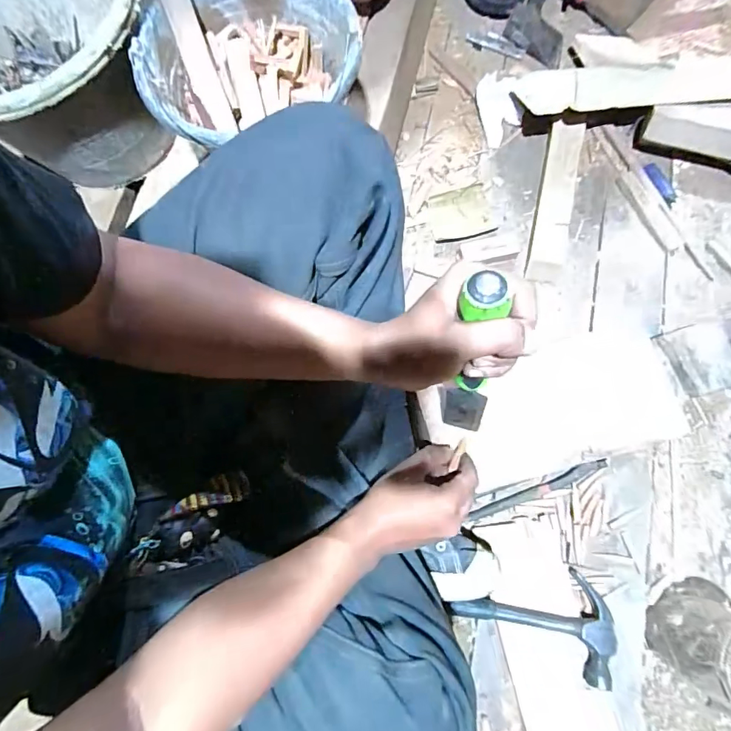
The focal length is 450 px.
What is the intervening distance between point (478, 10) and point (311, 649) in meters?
1.083

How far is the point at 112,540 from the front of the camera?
31.8 cm

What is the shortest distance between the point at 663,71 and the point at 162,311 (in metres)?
0.905

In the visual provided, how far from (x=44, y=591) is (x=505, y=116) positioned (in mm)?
893

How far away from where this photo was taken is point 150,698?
30.2cm

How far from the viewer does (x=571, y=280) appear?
28.91 inches

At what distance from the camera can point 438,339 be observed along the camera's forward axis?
0.901 ft

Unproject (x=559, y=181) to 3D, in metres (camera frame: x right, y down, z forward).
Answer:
(0.316, -0.299, 0.741)

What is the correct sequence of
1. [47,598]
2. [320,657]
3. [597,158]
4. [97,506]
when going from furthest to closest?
[597,158]
[320,657]
[97,506]
[47,598]

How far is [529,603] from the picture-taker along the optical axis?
60.2cm

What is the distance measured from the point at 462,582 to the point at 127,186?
0.715 meters

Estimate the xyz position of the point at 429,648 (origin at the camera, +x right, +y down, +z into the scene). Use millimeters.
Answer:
(55, 245, 393)

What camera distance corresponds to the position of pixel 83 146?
1.842ft

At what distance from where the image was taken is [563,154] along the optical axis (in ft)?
2.468

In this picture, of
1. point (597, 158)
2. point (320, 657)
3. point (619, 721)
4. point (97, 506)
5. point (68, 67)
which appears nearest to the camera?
point (97, 506)

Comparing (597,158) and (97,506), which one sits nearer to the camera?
(97,506)

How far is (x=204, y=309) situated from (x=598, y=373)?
51.6 centimetres

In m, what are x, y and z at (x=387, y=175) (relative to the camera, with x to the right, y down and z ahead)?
(0.016, -0.143, 0.341)

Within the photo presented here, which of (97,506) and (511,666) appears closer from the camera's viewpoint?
(97,506)

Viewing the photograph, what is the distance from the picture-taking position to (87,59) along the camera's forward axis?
0.467 metres

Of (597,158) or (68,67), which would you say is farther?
(597,158)

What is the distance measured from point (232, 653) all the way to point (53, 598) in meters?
0.136

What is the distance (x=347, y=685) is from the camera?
37.2 cm
